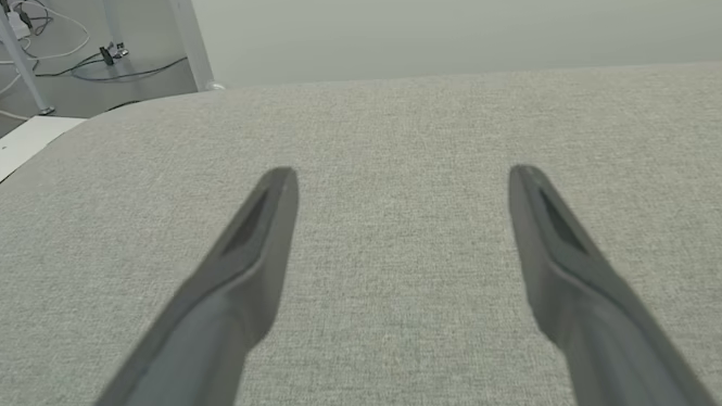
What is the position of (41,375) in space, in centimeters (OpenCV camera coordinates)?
(-14.6, 7.8, 25.3)

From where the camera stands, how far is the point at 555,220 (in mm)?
88

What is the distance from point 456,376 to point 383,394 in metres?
0.03

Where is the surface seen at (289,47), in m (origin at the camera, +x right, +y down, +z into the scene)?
(-0.096, -0.212, 0.702)

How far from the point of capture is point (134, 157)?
1.299ft

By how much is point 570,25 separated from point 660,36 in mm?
113

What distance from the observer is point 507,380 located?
0.22m

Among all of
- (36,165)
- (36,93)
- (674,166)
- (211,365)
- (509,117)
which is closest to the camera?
(211,365)

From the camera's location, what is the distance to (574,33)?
0.63 m

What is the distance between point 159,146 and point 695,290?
356 millimetres

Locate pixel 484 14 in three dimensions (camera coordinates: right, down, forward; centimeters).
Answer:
(15.5, -23.5, 63.3)

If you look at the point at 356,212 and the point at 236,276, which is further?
the point at 356,212

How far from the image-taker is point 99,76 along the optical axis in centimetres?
148.4

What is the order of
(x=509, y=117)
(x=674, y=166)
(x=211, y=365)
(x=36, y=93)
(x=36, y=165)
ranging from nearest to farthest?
(x=211, y=365)
(x=674, y=166)
(x=509, y=117)
(x=36, y=165)
(x=36, y=93)

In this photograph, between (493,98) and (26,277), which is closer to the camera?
(26,277)

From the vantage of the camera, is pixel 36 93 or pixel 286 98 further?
pixel 36 93

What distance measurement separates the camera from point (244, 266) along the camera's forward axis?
0.08 meters

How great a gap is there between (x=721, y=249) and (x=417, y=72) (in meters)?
0.50

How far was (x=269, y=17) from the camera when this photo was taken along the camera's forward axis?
0.68m

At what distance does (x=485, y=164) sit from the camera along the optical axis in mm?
322

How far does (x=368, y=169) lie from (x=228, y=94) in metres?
0.20

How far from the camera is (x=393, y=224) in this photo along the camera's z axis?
291 mm

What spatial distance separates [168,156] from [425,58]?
0.41 metres
